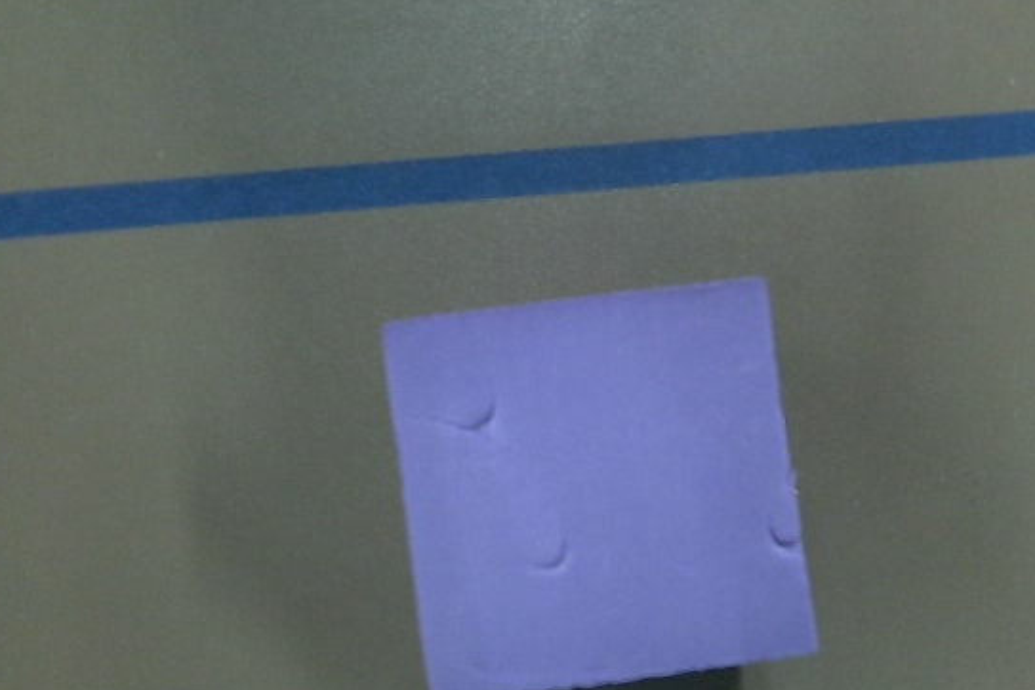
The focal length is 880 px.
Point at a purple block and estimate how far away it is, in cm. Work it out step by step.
Position in the image: (601, 509)
Edges: (407, 515), (789, 463)
Size in the image = sqrt((789 - 407)^2 + (515 - 463)^2) = 386 px
Actual size ≈ 6.0 cm
Distance from the camera = focal length * actual size / size in the image = 880 * 6.0 / 386 = 13.7 cm
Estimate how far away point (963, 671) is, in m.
0.201
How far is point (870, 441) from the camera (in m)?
0.201
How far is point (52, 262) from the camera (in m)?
0.195
